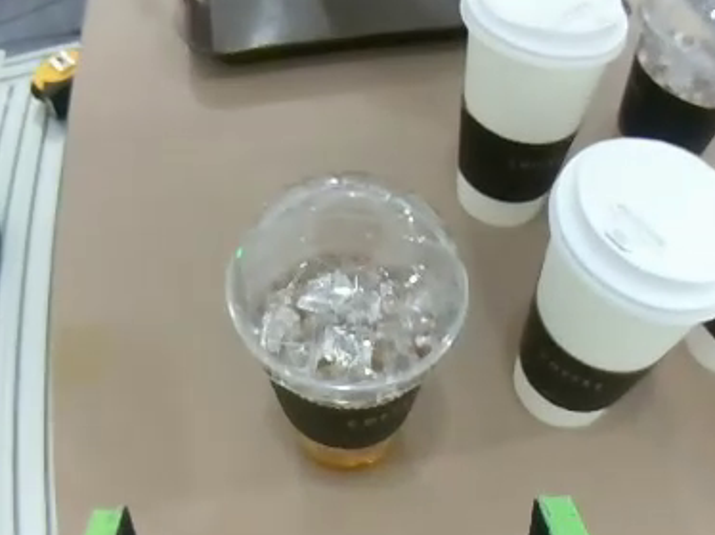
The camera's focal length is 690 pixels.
> How far away does the table located at <159, 327> sit from the point where this was shot in inches? A rough figure will do. Reply in plain English.
That's 16 in.
> Next, the distance between the spot at <656, 289> and the table located at <159, 327>. In inches, please. A rough figure will do. Reply in plain English.
Somewhere around 12 in.
> What distance separates the spot at <559, 470> from the camera in inches? A rough figure will do. Reply in plain English.
The camera is 14 in from the spot at <559, 470>.
